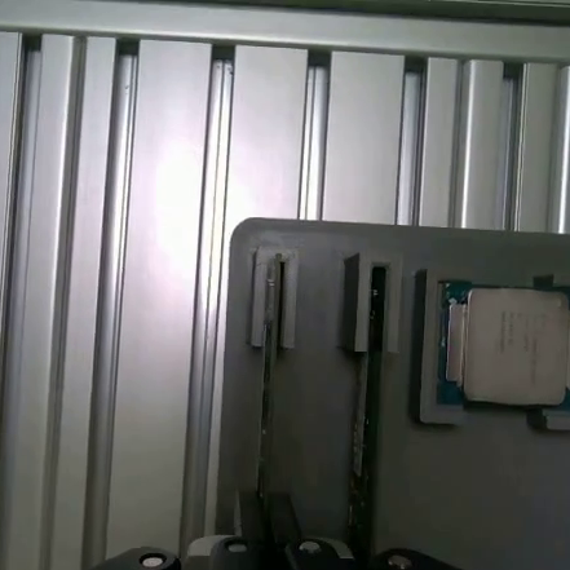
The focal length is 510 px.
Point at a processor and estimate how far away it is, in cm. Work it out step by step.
Location: (515, 347)
Edge pixels: (506, 405), (513, 287)
Size in pixels = √((513 − 506)² + (405 − 287)²) = 118 px
Real size ≈ 4.3 cm
Distance = focal length × real size / size in pixels = 510 × 4.3 / 118 = 18.6 cm
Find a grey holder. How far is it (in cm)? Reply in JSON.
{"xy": [482, 518], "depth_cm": 19.6}
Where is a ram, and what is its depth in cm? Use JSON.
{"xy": [265, 389], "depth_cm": 19.3}
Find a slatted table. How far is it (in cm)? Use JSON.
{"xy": [70, 325], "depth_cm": 20.9}
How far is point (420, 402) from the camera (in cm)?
18.9
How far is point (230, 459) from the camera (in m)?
0.20
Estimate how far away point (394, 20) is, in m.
0.21
